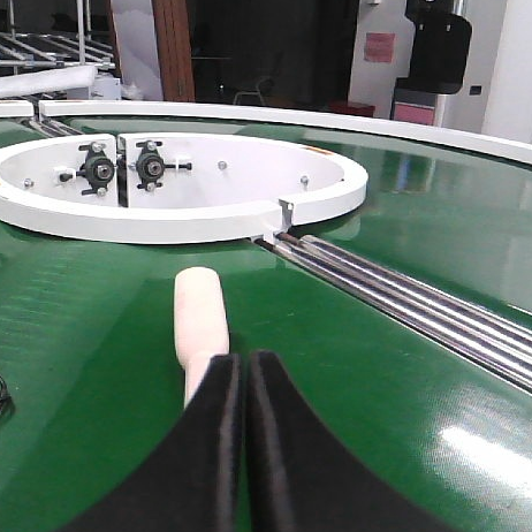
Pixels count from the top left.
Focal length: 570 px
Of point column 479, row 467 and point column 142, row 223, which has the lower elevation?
point column 479, row 467

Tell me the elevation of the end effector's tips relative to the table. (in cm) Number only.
18.3

